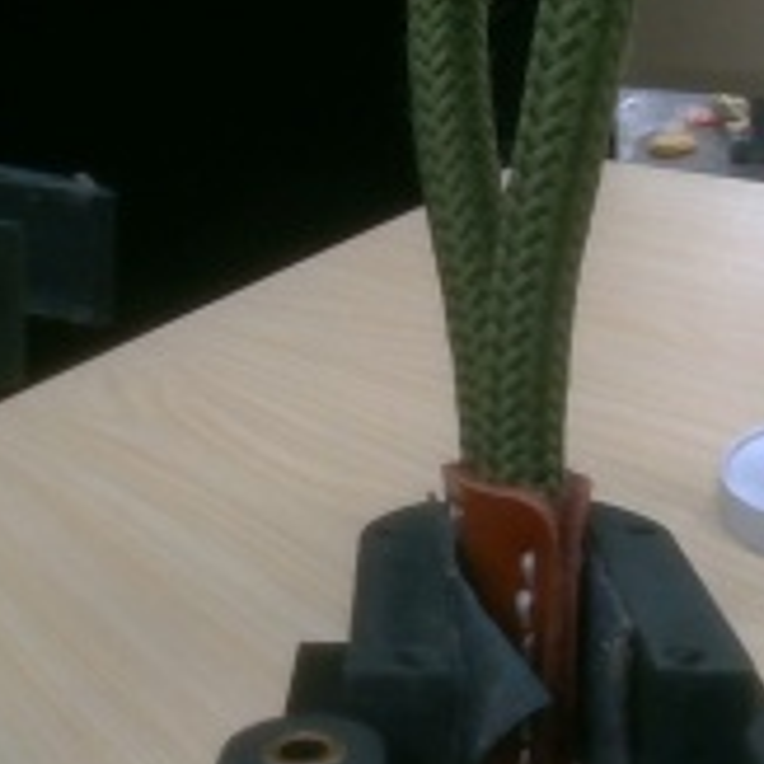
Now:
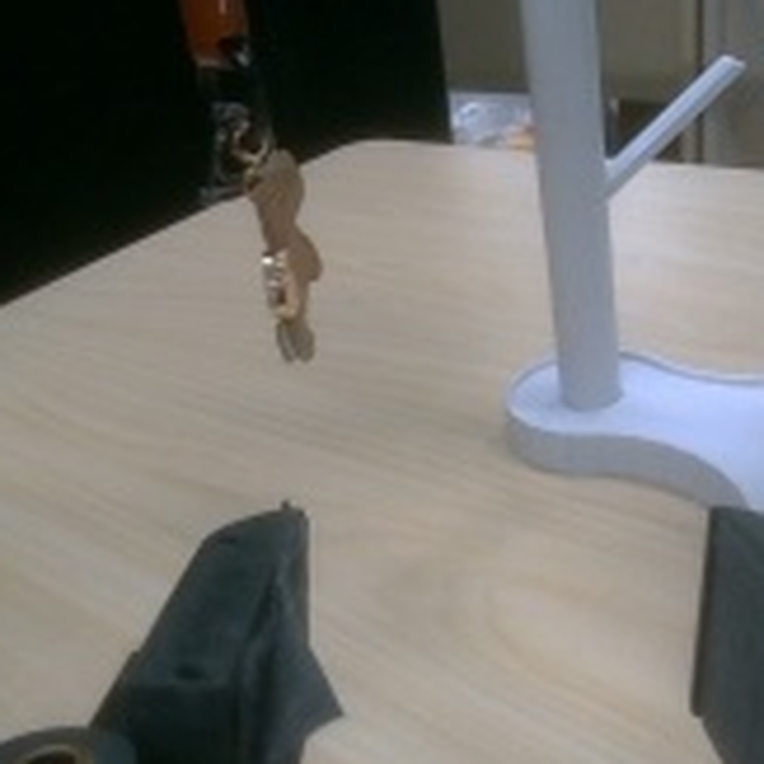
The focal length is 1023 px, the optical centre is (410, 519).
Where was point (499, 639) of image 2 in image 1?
hidden
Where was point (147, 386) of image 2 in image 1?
[331, 417]
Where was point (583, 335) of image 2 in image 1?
out of view
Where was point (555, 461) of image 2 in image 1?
out of view
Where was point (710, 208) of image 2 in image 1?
out of view
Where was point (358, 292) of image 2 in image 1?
hidden
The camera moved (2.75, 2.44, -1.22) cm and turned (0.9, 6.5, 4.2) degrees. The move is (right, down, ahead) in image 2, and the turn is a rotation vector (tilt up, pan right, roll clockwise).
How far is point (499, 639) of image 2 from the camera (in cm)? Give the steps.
Same point in image 1: hidden, so can't triangulate
Depth ≈ 27.3 cm
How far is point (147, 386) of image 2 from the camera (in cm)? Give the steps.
Same point in image 1: (331, 417)
Lens distortion: small
With the camera's turn undone = (331, 417) rotated by (-0.9, -6.5, -4.2) degrees = (206, 442)
Parallax in x = 206 - 147 = 59 px
Pixels from centre = 206 - 410 = -204 px
Depth = (focal length * move right - pixels from centre * move ahead) / parallax = (1023 * 2.75 - (-204) * (-1.22)) / 59 = (2813.25 - 248.88) / 59 = 2564.37 / 59 = 43.5 cm
